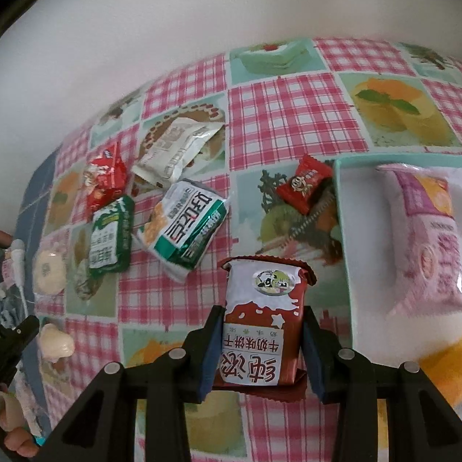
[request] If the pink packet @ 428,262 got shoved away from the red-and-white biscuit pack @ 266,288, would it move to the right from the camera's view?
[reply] Yes.
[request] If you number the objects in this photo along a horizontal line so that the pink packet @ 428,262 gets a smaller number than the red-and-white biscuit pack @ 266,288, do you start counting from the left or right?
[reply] Right.
